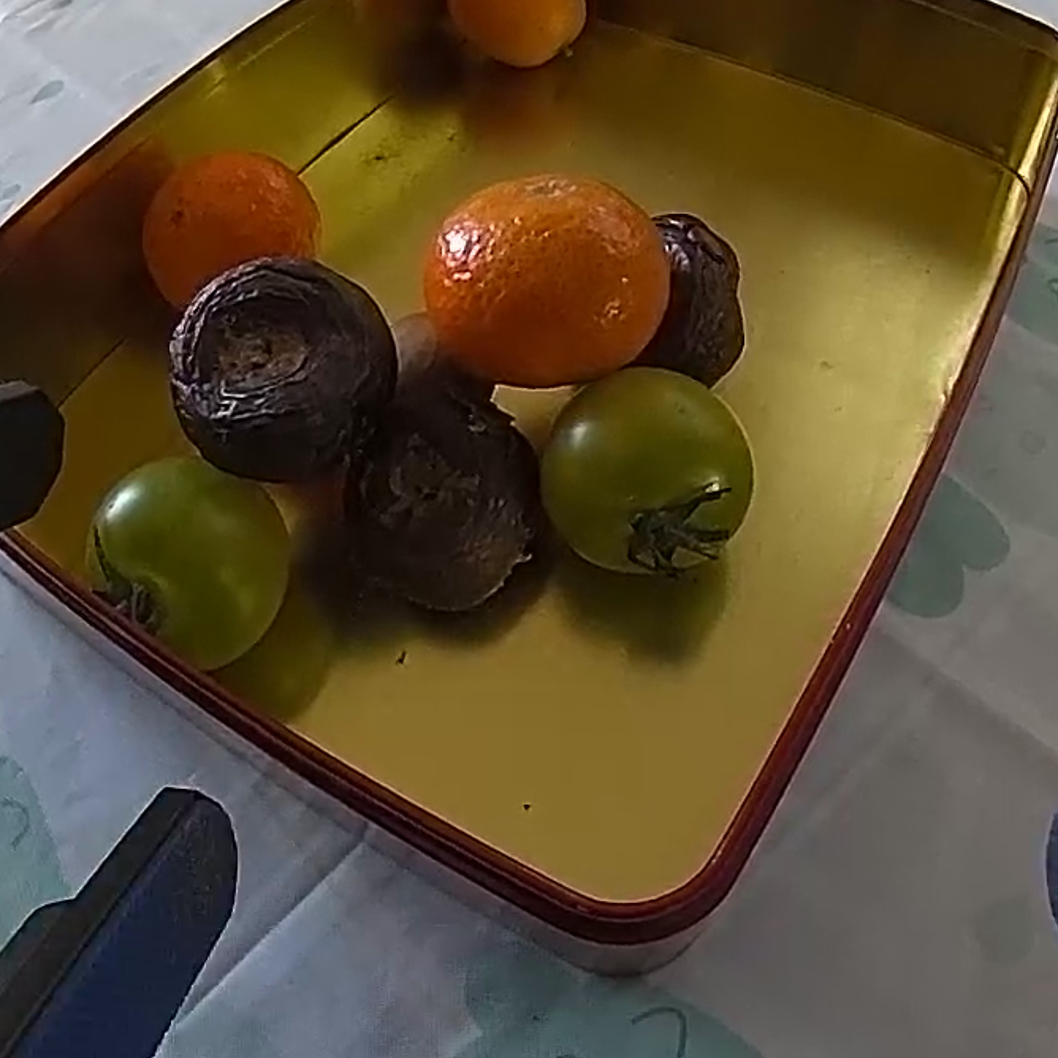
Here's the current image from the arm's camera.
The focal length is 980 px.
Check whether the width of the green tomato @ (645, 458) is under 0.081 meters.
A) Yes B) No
A)
